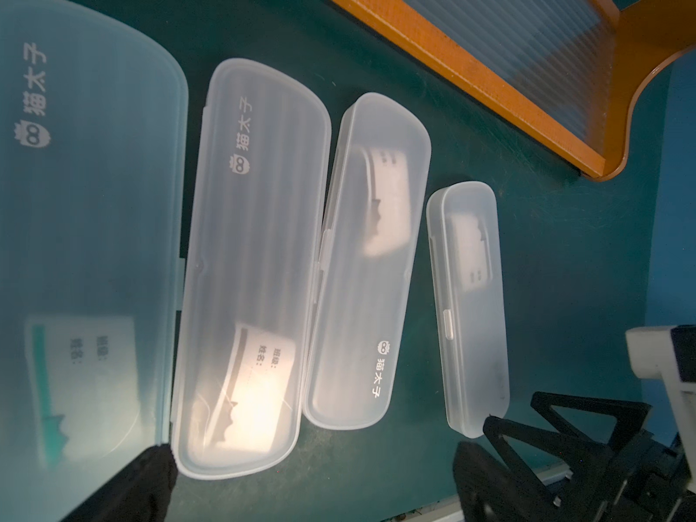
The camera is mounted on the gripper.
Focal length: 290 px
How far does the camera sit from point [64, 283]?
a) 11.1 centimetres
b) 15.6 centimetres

a

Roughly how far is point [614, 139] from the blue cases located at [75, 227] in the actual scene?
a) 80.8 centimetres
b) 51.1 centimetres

b

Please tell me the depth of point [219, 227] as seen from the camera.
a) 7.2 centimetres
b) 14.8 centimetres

b

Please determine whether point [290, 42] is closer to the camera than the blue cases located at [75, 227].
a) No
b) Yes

a

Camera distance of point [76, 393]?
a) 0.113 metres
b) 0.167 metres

a

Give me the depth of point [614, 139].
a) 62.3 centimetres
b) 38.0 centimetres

b

